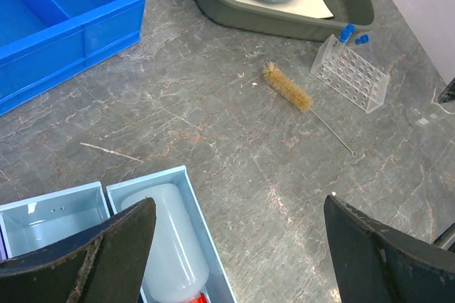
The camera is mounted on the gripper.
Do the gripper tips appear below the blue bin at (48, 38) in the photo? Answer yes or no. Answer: Yes.
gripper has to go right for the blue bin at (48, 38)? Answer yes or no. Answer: No.
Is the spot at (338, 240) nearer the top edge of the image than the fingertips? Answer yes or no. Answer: No.
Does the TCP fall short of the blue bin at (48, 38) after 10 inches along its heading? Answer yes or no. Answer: No.
